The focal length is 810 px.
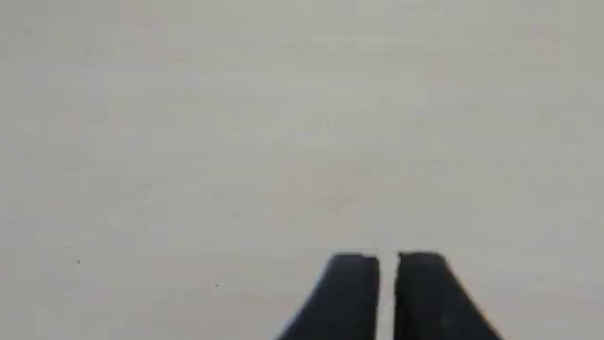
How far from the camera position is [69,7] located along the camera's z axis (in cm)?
57.7

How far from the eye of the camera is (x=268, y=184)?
41.7 centimetres

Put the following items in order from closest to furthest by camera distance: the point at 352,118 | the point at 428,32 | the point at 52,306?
1. the point at 52,306
2. the point at 352,118
3. the point at 428,32

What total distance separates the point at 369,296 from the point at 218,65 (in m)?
0.422

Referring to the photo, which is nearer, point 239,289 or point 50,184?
point 239,289

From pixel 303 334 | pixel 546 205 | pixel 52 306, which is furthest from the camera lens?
pixel 546 205

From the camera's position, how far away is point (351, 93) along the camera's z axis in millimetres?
488

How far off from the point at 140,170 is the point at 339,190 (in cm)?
10.3

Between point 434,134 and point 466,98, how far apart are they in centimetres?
4.5

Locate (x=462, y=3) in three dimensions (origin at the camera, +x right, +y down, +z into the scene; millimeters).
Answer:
(118, -123, 588)

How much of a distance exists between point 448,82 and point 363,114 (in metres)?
0.066

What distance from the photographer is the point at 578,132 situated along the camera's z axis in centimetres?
45.4

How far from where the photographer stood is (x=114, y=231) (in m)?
0.390

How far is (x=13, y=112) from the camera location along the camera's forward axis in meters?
0.471

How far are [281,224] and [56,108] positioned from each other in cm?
16.2

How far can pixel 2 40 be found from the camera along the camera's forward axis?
53.8cm

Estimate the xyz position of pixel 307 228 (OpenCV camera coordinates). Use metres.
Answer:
(0.003, 0.028, 0.391)

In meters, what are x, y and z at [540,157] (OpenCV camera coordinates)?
(0.130, -0.007, 0.435)

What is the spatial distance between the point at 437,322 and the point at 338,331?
12mm

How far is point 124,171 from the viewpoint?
0.426m

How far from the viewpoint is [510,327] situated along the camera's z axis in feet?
1.112

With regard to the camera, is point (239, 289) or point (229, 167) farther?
point (229, 167)
